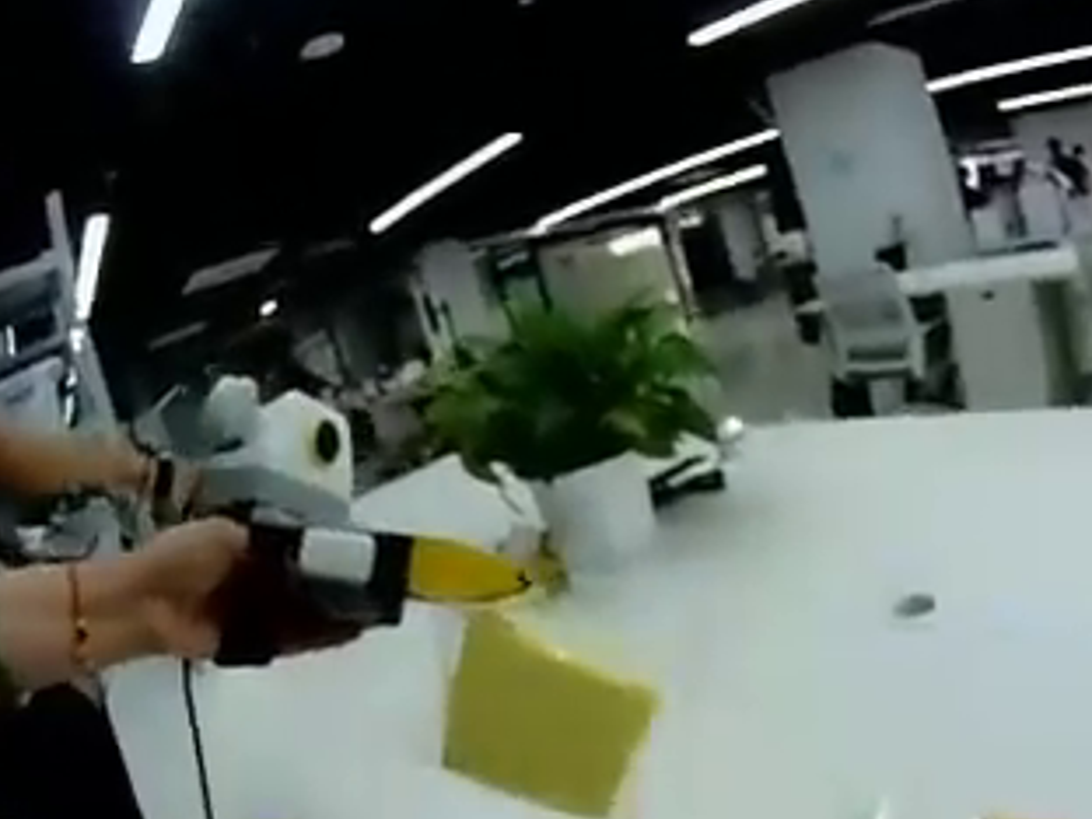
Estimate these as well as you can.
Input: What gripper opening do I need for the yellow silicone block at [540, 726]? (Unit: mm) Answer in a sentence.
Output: A gripper closing on the yellow silicone block at [540, 726] needs an opening of about 83 millimetres.
